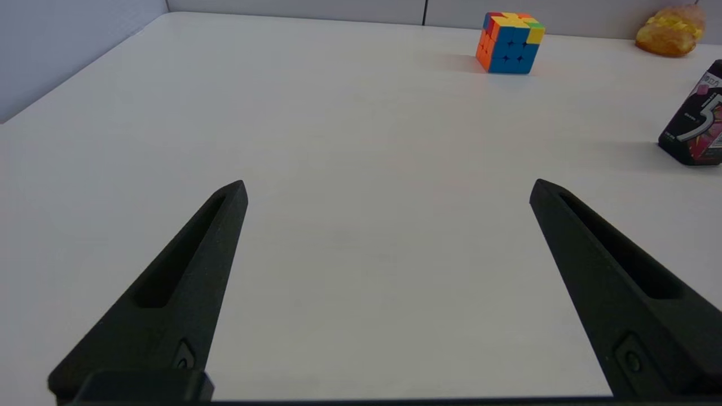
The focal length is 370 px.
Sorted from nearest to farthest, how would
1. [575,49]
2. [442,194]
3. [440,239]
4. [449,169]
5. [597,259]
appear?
[597,259] → [440,239] → [442,194] → [449,169] → [575,49]

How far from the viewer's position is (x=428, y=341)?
0.619 ft

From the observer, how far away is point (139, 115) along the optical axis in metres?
0.341

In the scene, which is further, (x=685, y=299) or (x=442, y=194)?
(x=442, y=194)

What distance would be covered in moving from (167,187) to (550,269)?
272 millimetres

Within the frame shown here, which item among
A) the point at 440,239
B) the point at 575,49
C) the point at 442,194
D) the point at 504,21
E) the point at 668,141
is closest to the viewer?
the point at 440,239

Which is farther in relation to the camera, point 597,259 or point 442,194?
point 442,194

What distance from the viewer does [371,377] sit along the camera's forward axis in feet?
0.569

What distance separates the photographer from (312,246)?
0.233 metres

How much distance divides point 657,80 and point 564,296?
0.422 metres

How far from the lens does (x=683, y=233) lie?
257mm

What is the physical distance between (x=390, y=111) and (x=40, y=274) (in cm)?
29.8

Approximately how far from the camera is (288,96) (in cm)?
38.3

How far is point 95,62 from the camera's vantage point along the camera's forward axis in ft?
1.403

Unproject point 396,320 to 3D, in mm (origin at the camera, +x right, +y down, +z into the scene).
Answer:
(16, 61, 197)

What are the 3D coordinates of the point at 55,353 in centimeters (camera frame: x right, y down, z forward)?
(-15.1, 7.1, 17.5)

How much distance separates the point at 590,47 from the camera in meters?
0.553

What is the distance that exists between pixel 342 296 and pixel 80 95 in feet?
1.180

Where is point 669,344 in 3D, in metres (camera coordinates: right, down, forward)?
(0.055, 0.025, 0.066)

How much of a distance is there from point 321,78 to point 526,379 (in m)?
0.362

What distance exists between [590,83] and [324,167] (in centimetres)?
37.0

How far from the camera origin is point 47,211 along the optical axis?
0.803 ft

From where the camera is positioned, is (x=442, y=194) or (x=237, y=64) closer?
(x=442, y=194)
